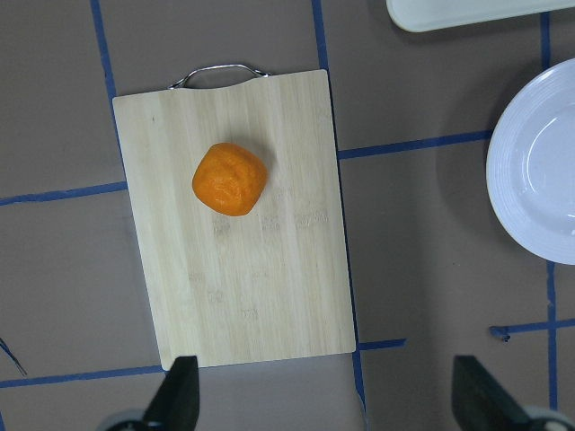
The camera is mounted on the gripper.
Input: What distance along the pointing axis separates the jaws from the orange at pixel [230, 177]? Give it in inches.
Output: 9.9
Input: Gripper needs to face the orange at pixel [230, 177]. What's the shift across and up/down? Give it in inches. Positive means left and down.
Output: (2.8, -2.7)
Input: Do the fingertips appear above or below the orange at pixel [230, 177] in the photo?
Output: below
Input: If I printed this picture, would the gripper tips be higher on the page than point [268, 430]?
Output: yes
